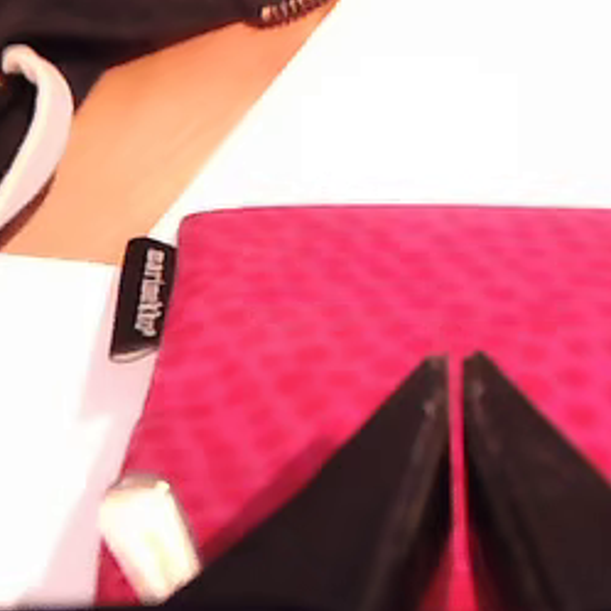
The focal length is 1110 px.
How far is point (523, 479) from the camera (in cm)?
9.8
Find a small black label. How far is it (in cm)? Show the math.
Location: (150, 258)
Endpoints: (135, 357), (152, 241)
Size in the image = √((152 − 135)² + (357 − 241)²) = 117 px
True size ≈ 2.8 cm
Depth = focal length × true size ÷ size in the image = 1110 × 2.8 ÷ 117 = 26.6 cm
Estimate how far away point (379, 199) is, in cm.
28.4
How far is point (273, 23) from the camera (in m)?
0.299
